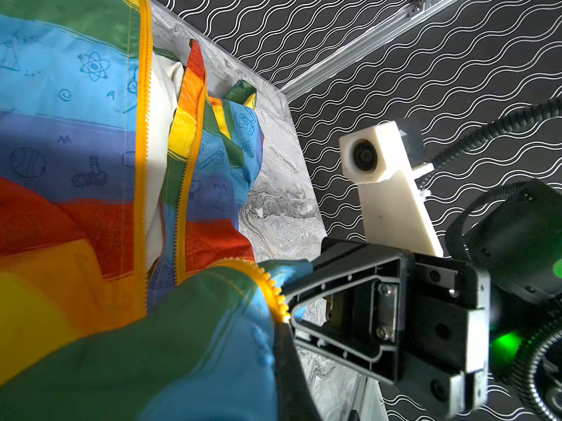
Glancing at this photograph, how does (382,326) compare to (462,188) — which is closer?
(382,326)

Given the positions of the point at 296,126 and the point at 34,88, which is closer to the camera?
the point at 34,88

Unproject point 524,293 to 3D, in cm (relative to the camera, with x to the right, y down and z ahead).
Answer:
(15.2, 4.8, 15.2)

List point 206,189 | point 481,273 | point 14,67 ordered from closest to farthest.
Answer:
1. point 481,273
2. point 14,67
3. point 206,189

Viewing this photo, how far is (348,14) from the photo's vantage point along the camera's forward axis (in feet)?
1.675

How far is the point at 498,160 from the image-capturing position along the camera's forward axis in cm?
50.4

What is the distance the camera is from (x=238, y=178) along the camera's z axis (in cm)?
30.9

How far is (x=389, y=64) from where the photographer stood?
0.596m

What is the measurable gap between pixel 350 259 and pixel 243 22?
0.497m

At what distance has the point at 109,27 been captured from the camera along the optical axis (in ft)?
0.548

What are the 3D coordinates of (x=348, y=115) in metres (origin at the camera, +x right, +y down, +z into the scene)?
(0.190, -0.251, 0.651)

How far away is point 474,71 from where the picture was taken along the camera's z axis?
51.5 cm

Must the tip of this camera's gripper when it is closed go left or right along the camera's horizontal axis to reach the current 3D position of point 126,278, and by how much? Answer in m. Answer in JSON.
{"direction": "left", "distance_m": 0.112}

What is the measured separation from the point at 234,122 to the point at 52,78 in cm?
20.2

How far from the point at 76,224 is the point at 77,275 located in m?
0.036

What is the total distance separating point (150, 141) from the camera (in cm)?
19.2

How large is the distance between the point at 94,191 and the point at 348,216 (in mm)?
597

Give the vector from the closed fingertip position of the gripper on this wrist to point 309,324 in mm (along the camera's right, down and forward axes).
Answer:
(17, 8, 27)

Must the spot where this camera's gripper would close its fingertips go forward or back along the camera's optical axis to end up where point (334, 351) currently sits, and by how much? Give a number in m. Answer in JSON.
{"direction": "forward", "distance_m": 0.029}

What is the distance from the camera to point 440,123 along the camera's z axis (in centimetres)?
55.1

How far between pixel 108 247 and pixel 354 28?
663 mm

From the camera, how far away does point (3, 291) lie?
121 mm

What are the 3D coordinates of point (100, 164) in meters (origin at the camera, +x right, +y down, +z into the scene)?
(-0.136, -0.033, 0.172)

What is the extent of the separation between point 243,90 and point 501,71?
0.550 metres

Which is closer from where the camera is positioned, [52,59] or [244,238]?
[52,59]

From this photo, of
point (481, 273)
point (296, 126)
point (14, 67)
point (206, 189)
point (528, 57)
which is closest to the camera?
point (481, 273)

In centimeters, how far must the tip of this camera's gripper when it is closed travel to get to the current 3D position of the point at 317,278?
3.8
